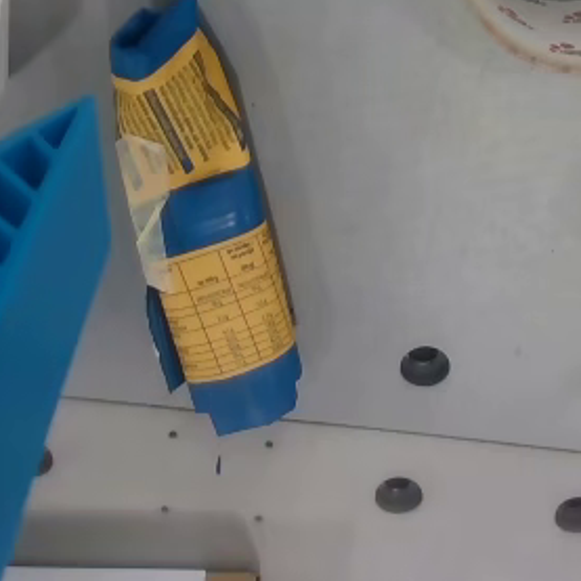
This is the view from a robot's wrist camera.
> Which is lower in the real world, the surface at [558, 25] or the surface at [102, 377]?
the surface at [102, 377]
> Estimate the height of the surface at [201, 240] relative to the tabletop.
2.5 centimetres
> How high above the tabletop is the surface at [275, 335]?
2.4 centimetres
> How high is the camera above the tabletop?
37.5 centimetres
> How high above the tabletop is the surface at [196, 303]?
2.7 centimetres
